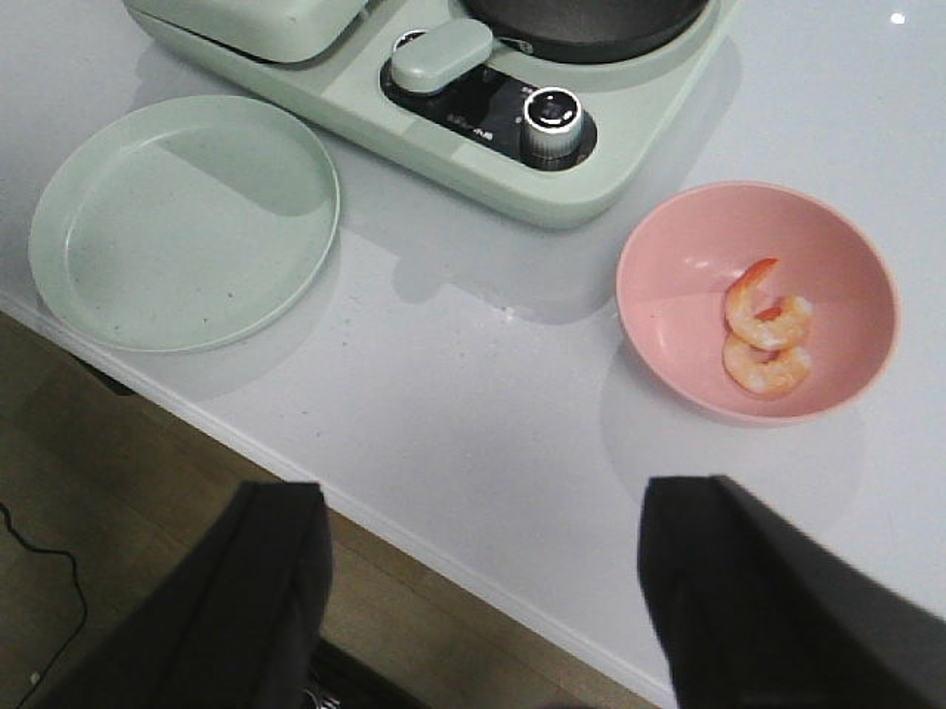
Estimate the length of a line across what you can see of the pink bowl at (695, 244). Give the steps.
Actual size: about 13.3 cm
Edge pixels: (629, 238), (884, 366)
Size in pixels = sqrt((884 - 629)^2 + (366 - 238)^2) = 285 px
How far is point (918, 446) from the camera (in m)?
0.384
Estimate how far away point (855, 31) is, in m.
0.507
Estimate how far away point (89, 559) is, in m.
1.160
